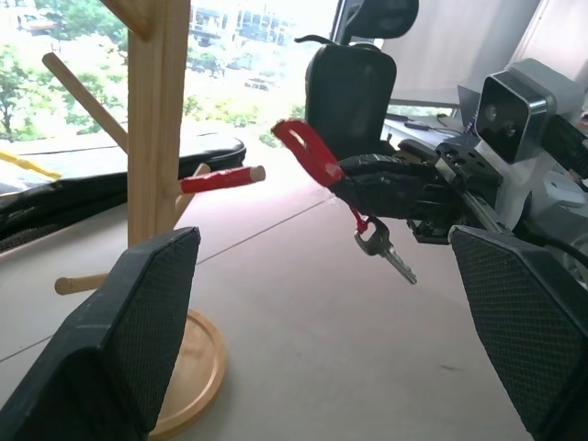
Question: Is the red-wrapped peg near [221, 177] or is the silver key near [390, 254] the farther one from the camera? Tell me briefly.
Answer: The silver key, I'd say.

Question: Give me the depth of the spot at pixel [171, 119]. Tell me briefly.
Answer: Somewhere near 0.201m.

Question: Checking: how far is the red-wrapped peg near [221, 177] from the spot at pixel [493, 89]? Tell me briefly.
Answer: Roughly 0.162m.

Question: Please give distance of the silver key near [390, 254] from the spot at pixel [296, 407]. Tell me briefly.
Answer: roughly 0.153m

Question: Please determine how far apart the spot at pixel [13, 316] and the spot at pixel [171, 119] are. Tell me briefly.
Answer: Best guess: 0.240m.

Question: What is the Euclidean distance between the spot at pixel [49, 216] and the spot at pixel [484, 280]? Tell me briefly.
Answer: That's roughly 0.480m.

